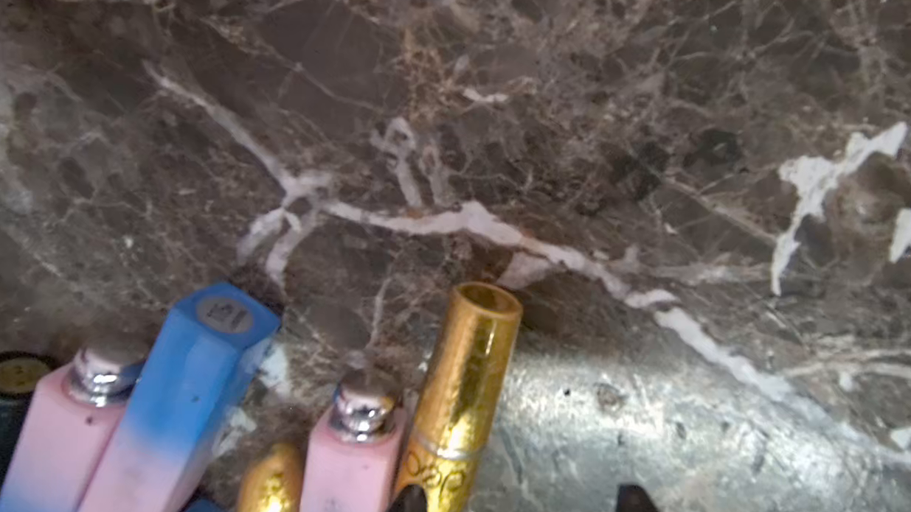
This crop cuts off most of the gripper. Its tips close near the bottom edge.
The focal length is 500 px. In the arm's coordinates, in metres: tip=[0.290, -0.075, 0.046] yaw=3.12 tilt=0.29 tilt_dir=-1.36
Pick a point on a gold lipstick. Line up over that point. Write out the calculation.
Gold lipstick: pixel (456, 407)
Where the gripper would land: (532, 404)
Error right in the picture ≈ -0.017 m
Error up in the picture ≈ 0.009 m
Picture right, in the arm's axes = (cos(yaw), sin(yaw)) = (cos(3.12), sin(3.12)) = (-1.000, 0.022)
Picture up, in the arm's axes = (-sin(yaw), cos(yaw)) = (-0.022, -1.000)
Move = error right × picture right + error up × picture up = -0.017 × (-1.000, 0.022) + 0.009 × (-0.022, -1.000) = (0.017, -0.009) m
New position = tip + move = (0.290, -0.075) + (0.017, -0.009) = (0.307, -0.084) m
Distance to move = √(0.017² + (-0.009)²) = 0.019 m
Lined up already (within 0.02 m)? 0.019 < 0.02, so yes
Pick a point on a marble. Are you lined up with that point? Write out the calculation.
Marble: pixel (343, 48)
Where the gripper would land: (532, 404)
Error right in the picture ≈ -0.045 m
Error up in the picture ≈ 0.085 m
Picture right, in the arm's axes = (cos(yaw), sin(yaw)) = (cos(3.12), sin(3.12)) = (-1.000, 0.022)
Picture up, in the arm's axes = (-sin(yaw), cos(yaw)) = (-0.022, -1.000)
Move = error right × picture right + error up × picture up = -0.045 × (-1.000, 0.022) + 0.085 × (-0.022, -1.000) = (0.043, -0.086) m
New position = tip + move = (0.290, -0.075) + (0.043, -0.086) = (0.333, -0.161) m
Distance to move = √(0.043² + (-0.086)²) = 0.096 m
Lined up (within 0.02 m)? 0.096 ≥ 0.02, so no
